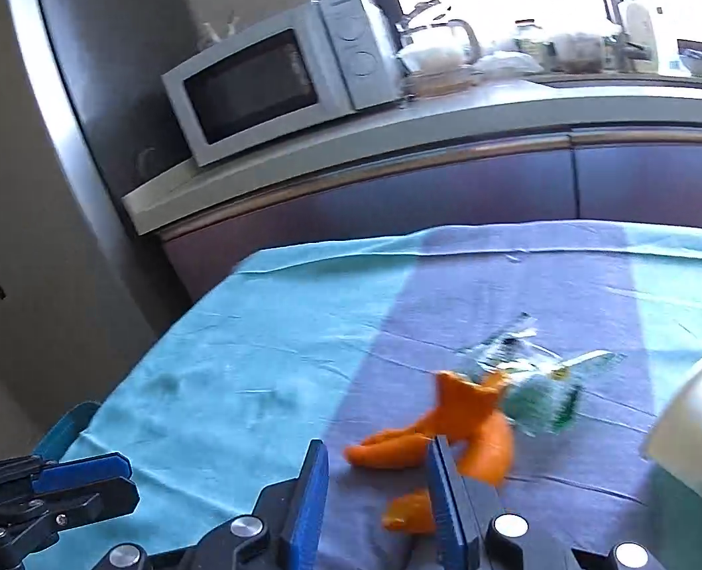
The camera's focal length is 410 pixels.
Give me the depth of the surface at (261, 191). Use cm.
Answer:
63.4 cm
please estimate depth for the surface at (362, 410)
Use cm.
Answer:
21.1 cm
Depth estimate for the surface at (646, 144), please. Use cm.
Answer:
45.1 cm
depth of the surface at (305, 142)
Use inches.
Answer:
25.0 in
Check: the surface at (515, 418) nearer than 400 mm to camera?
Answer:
Yes
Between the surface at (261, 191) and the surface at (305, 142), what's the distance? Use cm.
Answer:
10.7 cm
